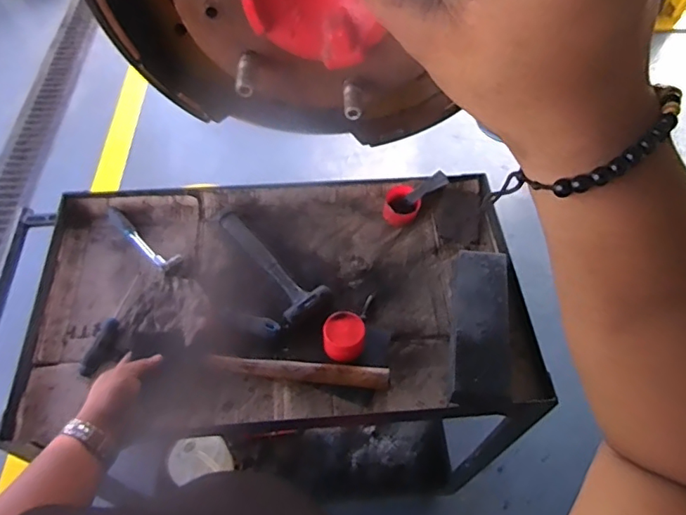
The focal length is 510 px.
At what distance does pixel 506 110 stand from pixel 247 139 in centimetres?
222.4

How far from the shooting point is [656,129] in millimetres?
198

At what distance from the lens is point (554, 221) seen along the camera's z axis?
0.740ft

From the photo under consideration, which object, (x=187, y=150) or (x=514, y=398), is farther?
(x=187, y=150)

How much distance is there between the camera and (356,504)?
1441 millimetres

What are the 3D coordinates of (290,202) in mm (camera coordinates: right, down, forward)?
(-101, -107, 990)

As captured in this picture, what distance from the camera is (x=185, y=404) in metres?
0.733

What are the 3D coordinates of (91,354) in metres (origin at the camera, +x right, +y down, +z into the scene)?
(-0.400, 0.154, 0.813)

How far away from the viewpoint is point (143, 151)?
2.366m

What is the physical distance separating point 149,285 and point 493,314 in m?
0.580

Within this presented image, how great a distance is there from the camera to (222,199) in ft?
3.216

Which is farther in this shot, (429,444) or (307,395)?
(429,444)

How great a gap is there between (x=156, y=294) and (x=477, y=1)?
2.664 ft

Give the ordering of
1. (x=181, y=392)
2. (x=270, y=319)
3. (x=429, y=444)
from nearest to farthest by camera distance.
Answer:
(x=181, y=392), (x=270, y=319), (x=429, y=444)

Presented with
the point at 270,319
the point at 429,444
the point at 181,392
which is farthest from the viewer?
the point at 429,444

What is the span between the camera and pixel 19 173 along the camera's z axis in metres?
2.191

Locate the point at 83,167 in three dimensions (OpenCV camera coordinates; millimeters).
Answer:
(-1121, -390, 2212)

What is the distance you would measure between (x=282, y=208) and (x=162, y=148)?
5.330 feet

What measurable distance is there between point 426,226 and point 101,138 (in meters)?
1.883

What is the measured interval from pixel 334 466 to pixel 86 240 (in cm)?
92.1

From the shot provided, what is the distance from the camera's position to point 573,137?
0.194 meters

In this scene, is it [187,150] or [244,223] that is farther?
[187,150]

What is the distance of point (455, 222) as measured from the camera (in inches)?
38.42
